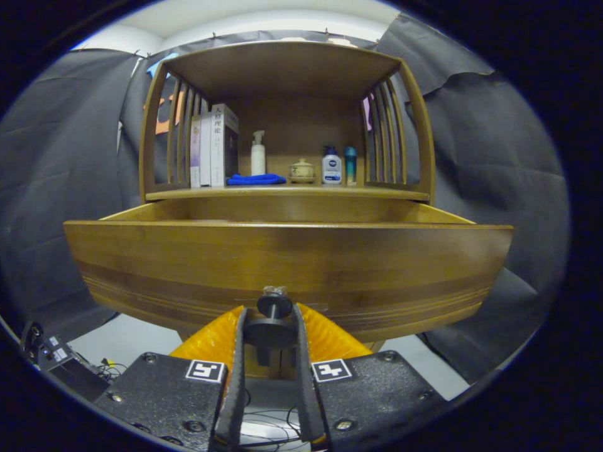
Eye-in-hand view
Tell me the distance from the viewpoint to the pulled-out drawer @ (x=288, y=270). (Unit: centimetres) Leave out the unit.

14.6

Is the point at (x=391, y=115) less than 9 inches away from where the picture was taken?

No

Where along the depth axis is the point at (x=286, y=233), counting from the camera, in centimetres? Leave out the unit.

13.9

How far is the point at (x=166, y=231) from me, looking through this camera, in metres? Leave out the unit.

0.134

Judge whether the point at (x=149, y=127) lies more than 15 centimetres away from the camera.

Yes

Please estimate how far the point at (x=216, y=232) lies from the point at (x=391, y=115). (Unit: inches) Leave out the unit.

21.2

